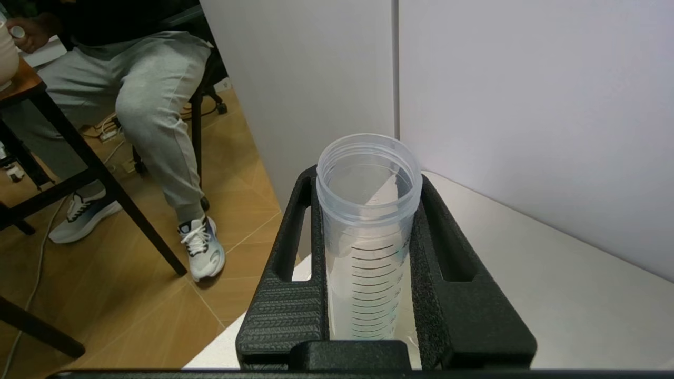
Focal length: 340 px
camera depth of the surface at (x=433, y=173): 12.9 inches
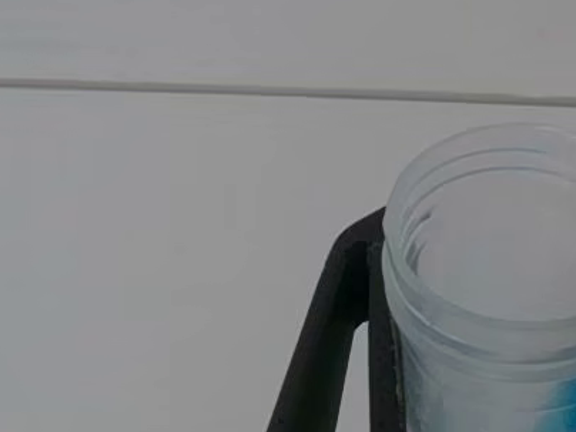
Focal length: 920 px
camera depth of the surface at (x=223, y=103): 16.5 inches
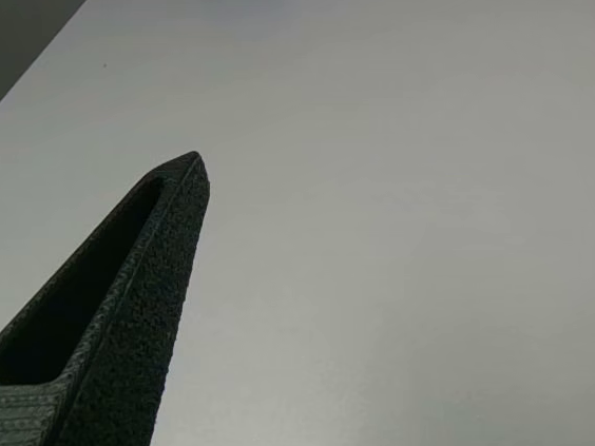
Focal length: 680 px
camera depth of the surface at (x=160, y=263): 4.2 inches
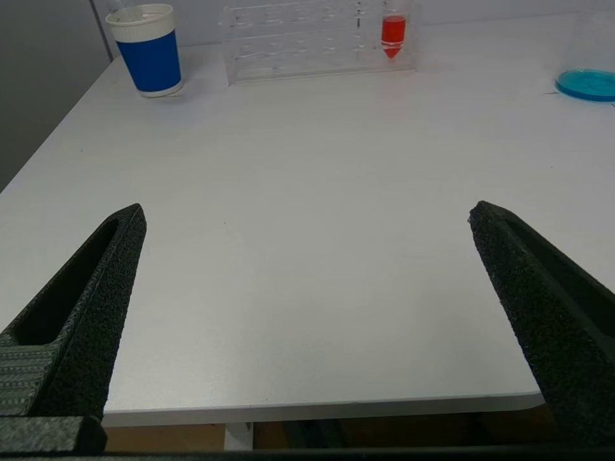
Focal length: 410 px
camera depth of the surface at (x=212, y=229): 12.6 inches
